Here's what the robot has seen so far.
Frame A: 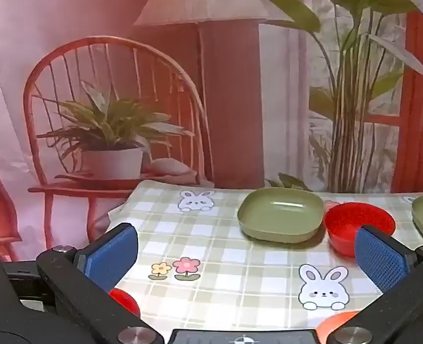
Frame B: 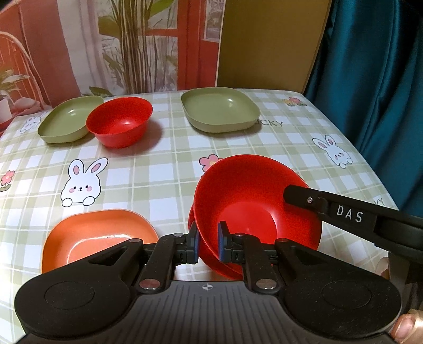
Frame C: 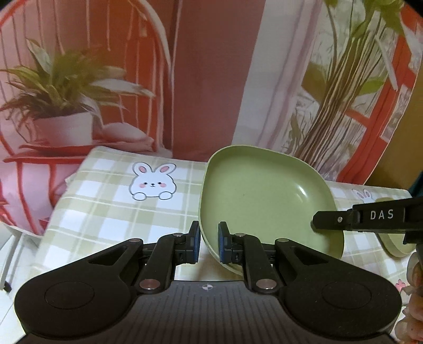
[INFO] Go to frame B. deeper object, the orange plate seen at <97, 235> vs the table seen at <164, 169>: table
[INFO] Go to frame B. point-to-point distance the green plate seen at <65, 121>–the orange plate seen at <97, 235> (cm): 30.4
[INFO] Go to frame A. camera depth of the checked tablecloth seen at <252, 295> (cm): 50.0
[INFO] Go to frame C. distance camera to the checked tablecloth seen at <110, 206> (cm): 25.5
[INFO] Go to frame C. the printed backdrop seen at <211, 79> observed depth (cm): 27.2
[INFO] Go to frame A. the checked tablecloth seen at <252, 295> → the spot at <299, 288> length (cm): 6.9
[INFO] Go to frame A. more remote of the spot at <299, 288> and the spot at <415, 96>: spot at <415, 96>
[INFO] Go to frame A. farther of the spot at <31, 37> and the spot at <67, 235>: spot at <67, 235>
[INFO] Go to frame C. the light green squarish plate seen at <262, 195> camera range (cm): 20.6
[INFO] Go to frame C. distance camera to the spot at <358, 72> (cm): 23.1
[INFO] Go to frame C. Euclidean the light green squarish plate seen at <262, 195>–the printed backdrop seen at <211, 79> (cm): 18.7
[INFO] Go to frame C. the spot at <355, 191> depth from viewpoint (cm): 36.5
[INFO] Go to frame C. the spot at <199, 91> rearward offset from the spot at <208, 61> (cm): 3.9
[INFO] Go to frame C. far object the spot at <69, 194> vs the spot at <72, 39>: spot at <69, 194>
